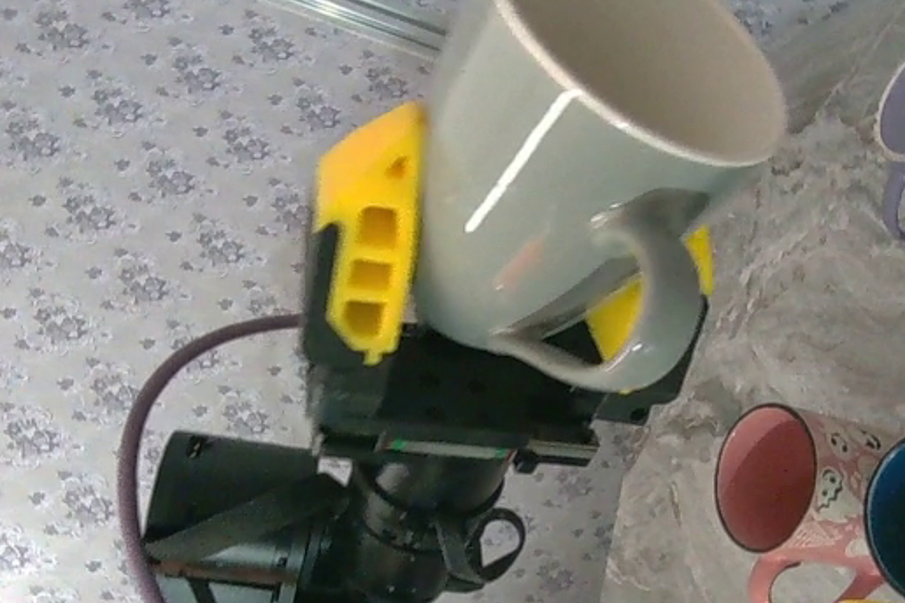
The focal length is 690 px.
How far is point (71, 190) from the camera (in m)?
0.687
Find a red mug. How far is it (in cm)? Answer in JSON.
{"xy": [797, 467], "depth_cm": 43.9}
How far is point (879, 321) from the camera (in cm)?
48.6
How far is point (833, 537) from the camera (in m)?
0.368
